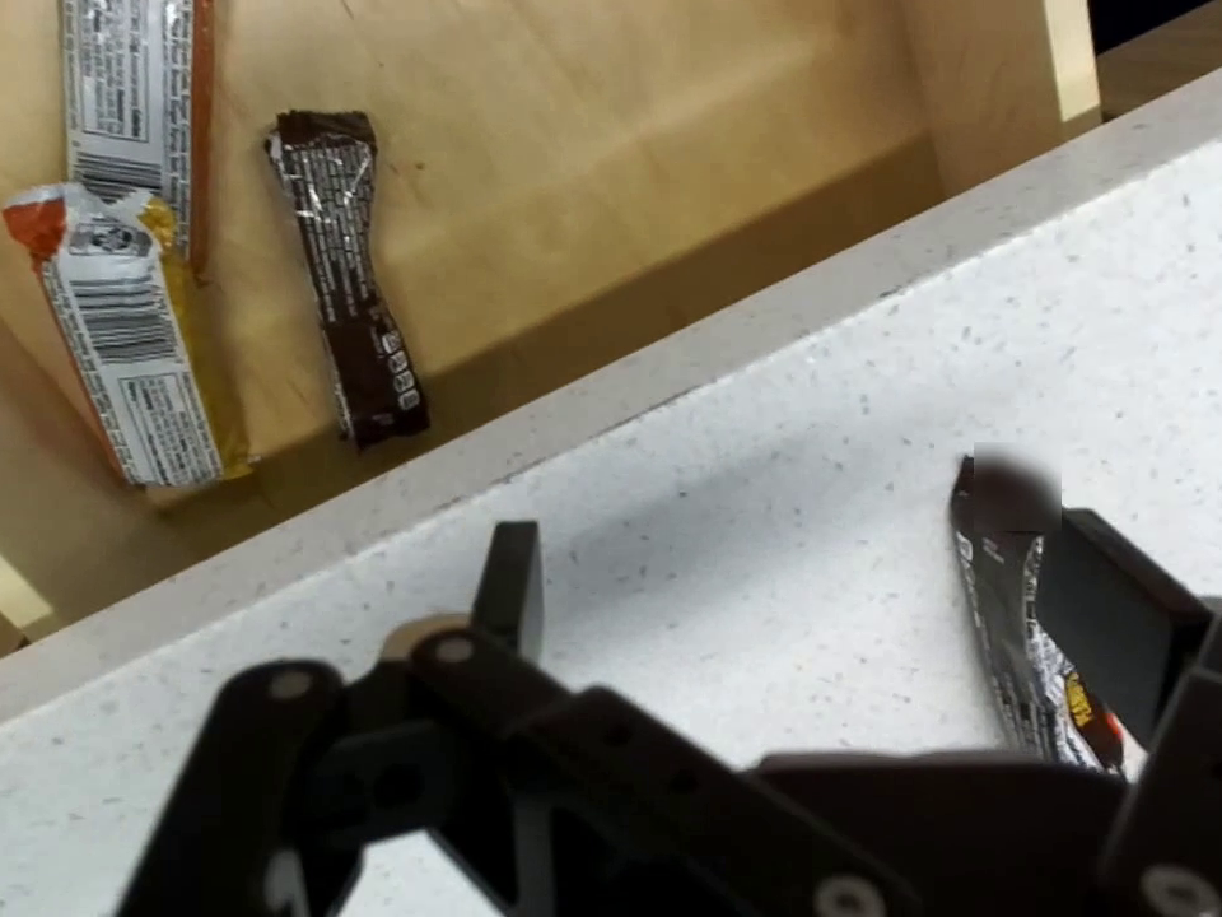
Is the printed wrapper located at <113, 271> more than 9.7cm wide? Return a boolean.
False
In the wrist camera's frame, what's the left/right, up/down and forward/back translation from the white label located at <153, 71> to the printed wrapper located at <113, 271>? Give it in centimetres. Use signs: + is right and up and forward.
[-1.1, -6.1, -0.2]
